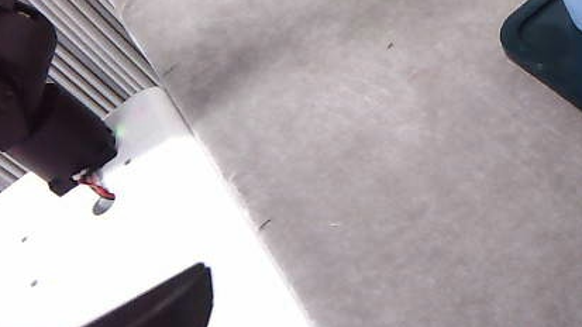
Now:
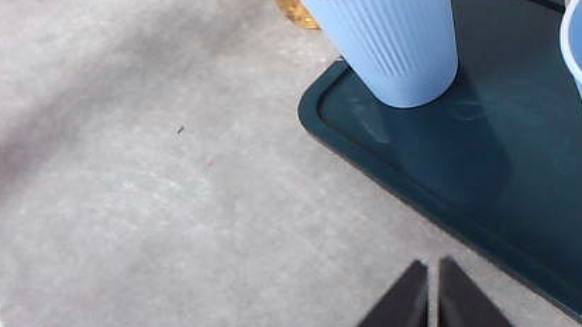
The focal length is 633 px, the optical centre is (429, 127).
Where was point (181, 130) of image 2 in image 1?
[390, 45]
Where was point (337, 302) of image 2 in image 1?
[529, 200]
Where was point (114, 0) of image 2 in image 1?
out of view
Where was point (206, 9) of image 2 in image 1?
out of view
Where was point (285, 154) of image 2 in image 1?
[484, 72]
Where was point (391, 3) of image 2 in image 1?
out of view
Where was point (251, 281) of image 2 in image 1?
[450, 175]
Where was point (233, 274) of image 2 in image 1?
[433, 167]
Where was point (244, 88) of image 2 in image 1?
[448, 13]
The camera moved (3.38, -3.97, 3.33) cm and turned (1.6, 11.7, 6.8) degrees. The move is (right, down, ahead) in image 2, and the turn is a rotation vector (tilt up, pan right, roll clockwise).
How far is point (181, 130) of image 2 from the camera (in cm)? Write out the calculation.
Same point in image 1: (390, 45)
Lens distortion: small
Corrected for the turn = (390, 45) rotated by (-1.6, -11.7, -6.8) degrees = (248, 74)
Parallax in x = 248 - 181 = 67 px
Pixels from centre = 248 - 429 = -181 px
Depth = (focal length · move right - pixels from centre · move ahead) / parallax = (633 · 3.38 - (-181) · 3.33) / 67 = (2139.54 - (-602.73)) / 67 = 2742.27 / 67 = 40.9 cm
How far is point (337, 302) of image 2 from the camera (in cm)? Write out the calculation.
Same point in image 1: (529, 200)
Lens distortion: small
Corrected for the turn = (529, 200) rotated by (-1.6, -11.7, -6.8) degrees = (408, 212)
Parallax in y = 212 - 302 = -90 px
Pixels from centre = 212 - 127 = 85 px
Depth = (focal length · move down - pixels from centre · move ahead) / parallax = (633 · (-3.97) - 85 · 3.33) / (-90) = (-2513.01 - 283.05) / (-90) = -2796.06 / (-90) = 31.1 cm
